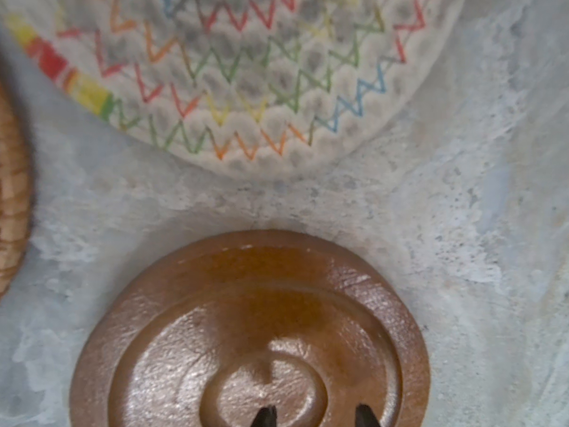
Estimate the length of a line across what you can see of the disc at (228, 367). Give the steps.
True size ≈ 10.8 cm
Opposite edges: (76, 367), (430, 367)
Size in pixels = 430 − 76 = 354 px
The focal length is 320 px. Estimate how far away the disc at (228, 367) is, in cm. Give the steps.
Distance = focal length × true size ÷ size in pixels = 320 × 10.8 ÷ 354 = 9.8 cm
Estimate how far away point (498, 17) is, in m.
0.082
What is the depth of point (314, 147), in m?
0.079
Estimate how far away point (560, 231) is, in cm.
10.6
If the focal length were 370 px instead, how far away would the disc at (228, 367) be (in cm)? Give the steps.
Distance = focal length × true size ÷ size in pixels = 370 × 10.8 ÷ 354 = 11.3 cm
